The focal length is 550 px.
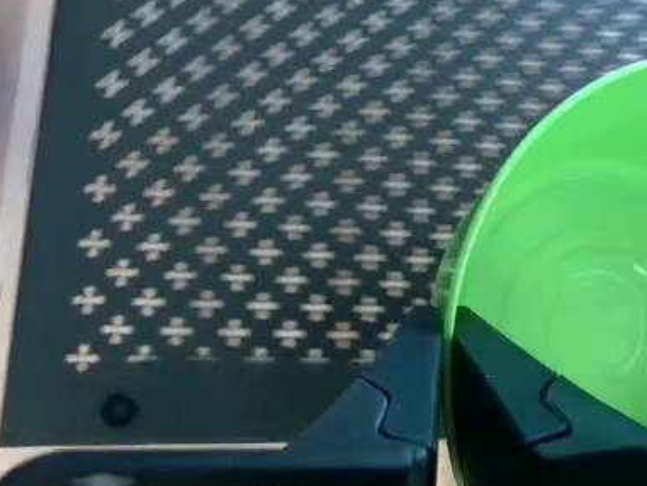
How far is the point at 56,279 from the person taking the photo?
0.17 meters

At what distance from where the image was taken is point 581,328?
138 mm

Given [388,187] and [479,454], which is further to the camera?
[388,187]

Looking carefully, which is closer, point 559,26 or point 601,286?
point 601,286

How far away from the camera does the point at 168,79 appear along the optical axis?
17.5 cm

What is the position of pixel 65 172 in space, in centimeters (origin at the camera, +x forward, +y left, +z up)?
(16.9, 7.3, 2.0)

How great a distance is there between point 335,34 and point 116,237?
0.304 feet

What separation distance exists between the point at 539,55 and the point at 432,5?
4.2 centimetres

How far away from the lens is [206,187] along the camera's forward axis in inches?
6.77

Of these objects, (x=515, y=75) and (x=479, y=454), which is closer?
(x=479, y=454)

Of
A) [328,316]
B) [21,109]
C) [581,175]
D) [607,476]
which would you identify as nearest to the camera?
[607,476]

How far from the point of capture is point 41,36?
329mm

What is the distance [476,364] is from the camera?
78mm

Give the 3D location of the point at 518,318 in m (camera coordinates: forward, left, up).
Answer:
(0.137, -0.050, -0.019)

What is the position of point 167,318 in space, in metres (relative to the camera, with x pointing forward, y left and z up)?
(0.166, 0.044, -0.022)

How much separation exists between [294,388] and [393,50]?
113mm

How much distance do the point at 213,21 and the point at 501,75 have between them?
0.10 m

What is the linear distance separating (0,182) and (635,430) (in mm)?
332

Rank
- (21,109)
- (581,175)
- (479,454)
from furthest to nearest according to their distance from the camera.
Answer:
(21,109)
(581,175)
(479,454)

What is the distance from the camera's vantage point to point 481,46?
0.19 m

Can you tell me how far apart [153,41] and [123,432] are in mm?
115

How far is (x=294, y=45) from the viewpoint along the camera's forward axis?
181mm

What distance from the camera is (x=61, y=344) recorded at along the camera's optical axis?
0.16 meters
